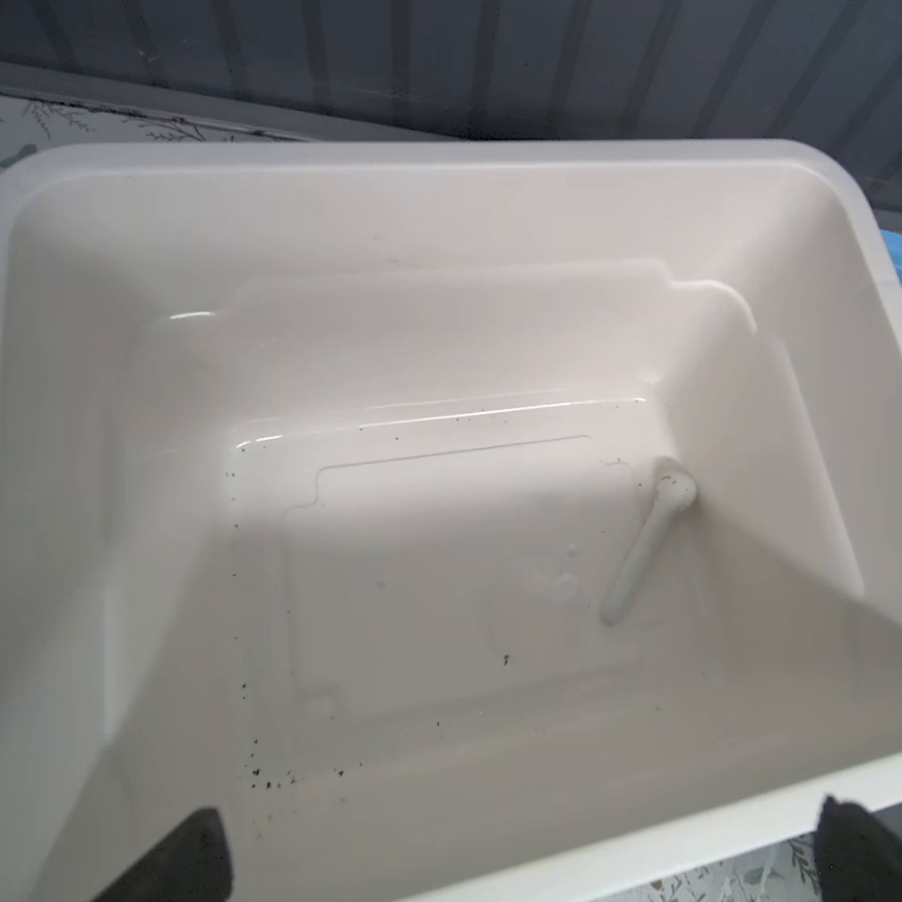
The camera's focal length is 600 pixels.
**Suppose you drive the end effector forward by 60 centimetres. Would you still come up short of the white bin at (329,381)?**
No.

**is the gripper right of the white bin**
Yes.

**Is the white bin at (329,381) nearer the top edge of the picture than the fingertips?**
Yes.

